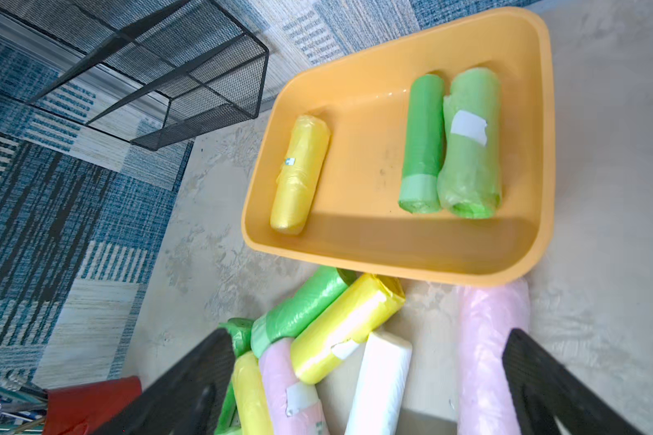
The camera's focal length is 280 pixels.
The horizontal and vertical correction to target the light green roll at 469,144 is ninety-two millimetres right and ten millimetres up.
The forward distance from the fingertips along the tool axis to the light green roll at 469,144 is one hundred eighty-nine millimetres.
